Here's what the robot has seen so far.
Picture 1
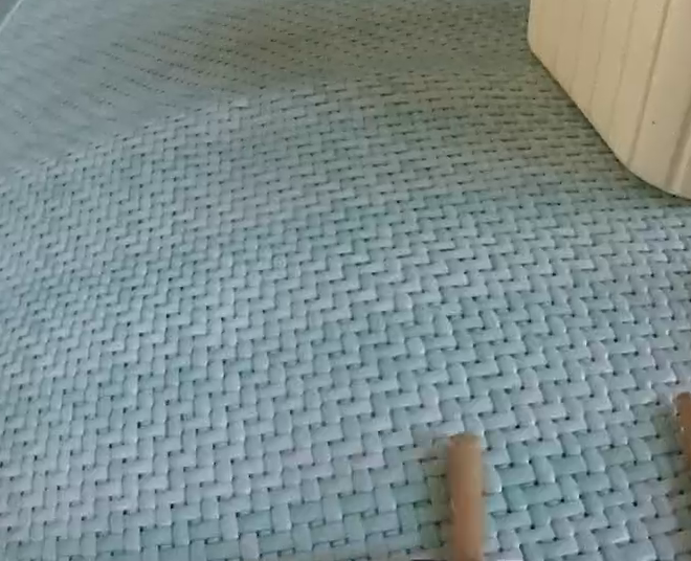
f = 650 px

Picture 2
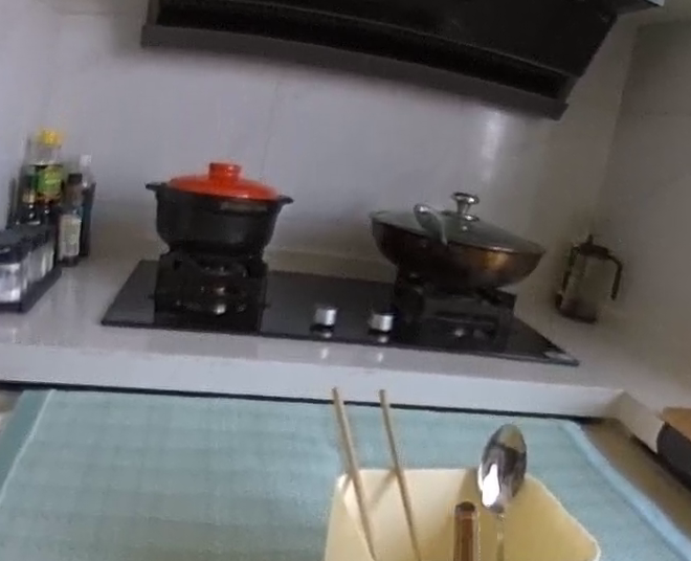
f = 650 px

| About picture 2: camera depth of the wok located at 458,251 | 103.3 cm |
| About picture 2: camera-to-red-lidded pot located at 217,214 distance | 101.5 cm |
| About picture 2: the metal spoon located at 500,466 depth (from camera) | 45.4 cm |
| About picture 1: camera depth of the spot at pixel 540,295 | 15.9 cm |
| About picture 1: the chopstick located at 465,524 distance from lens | 12.0 cm |
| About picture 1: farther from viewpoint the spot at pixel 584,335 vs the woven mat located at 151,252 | the woven mat located at 151,252 |
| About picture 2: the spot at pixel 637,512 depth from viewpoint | 68.0 cm |
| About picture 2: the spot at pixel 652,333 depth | 120.9 cm |
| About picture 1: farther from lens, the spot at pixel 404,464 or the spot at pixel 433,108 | the spot at pixel 433,108 |
